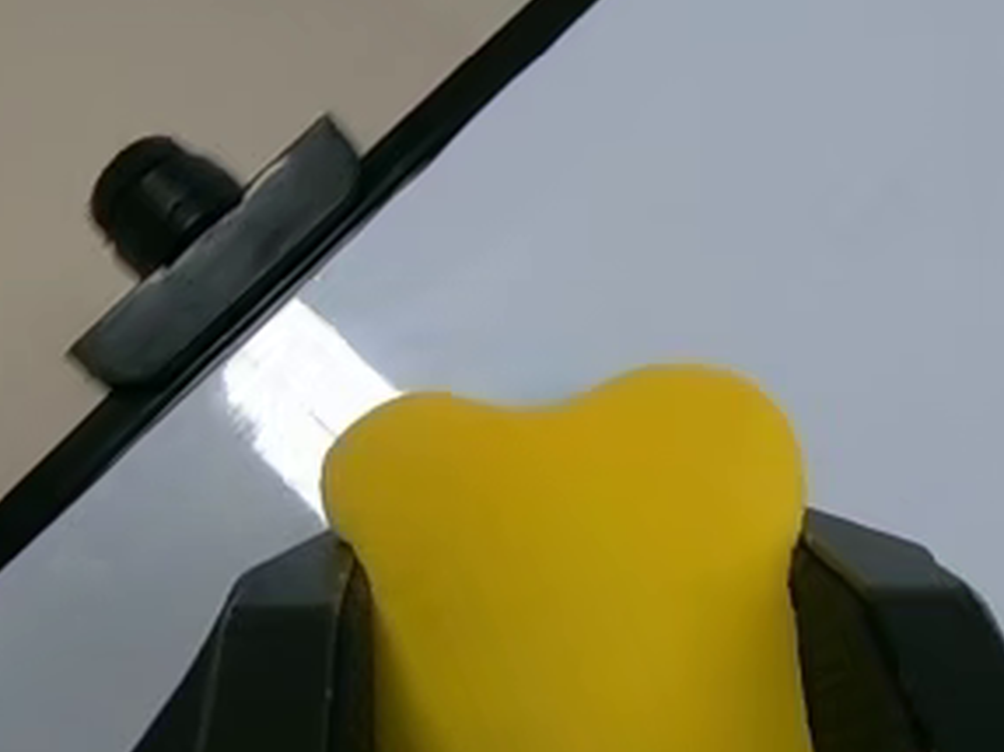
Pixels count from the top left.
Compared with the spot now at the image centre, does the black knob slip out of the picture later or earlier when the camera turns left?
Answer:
Later.
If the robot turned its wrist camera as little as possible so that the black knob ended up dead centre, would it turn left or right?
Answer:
Left.
